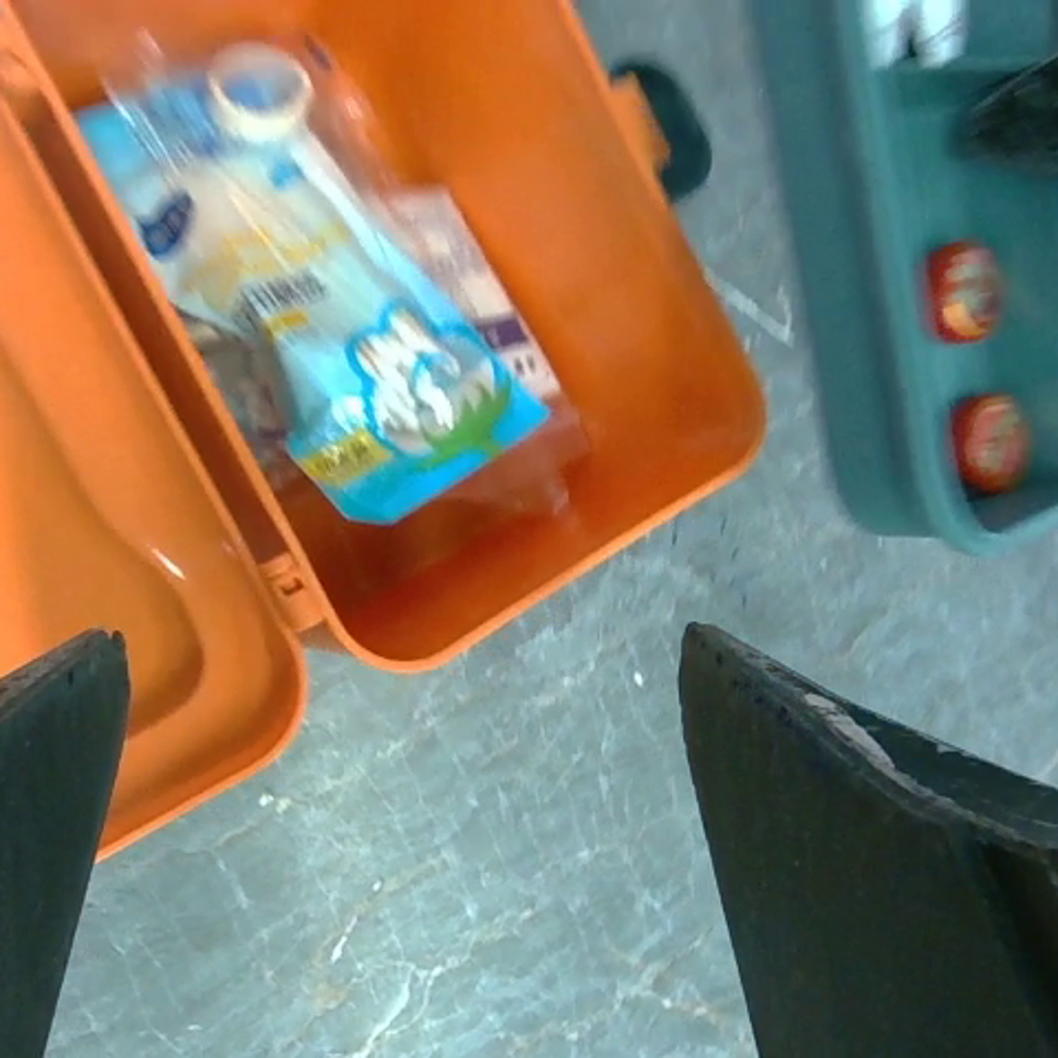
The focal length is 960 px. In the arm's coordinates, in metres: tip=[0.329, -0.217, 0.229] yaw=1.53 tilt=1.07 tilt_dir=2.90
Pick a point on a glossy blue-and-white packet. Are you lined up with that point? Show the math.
Glossy blue-and-white packet: at (400, 386)
Going straight down, the gripper lands at: (262, 662)
Offset right in the image ≈ 0.050 m
Offset up in the image ≈ 0.090 m
Image right, in the arm's axes = (cos(yaw), sin(yaw)) = (cos(1.53), sin(1.53)) = (0.041, 0.999)
Image up, in the arm's axes = (-sin(yaw), cos(yaw)) = (-0.999, 0.041)
Move = offset right × image right + offset up × image up = 0.050 × (0.041, 0.999) + 0.090 × (-0.999, 0.041) = (-0.088, 0.054) m
Goal = tip + move = (0.329, -0.217) + (-0.088, 0.054) = (0.241, -0.163) m
Length of the move = √((-0.088)² + 0.054²) = 0.103 m
Lined up (within 0.02 m)? 0.103 ≥ 0.02, so no
